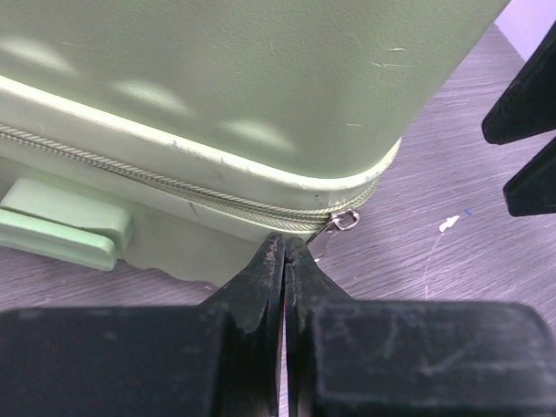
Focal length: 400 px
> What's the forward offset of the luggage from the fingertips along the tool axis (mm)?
Approx. 10 mm.
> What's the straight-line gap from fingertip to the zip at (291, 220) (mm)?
Approx. 17 mm.
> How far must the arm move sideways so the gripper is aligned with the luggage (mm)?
38 mm to the left.
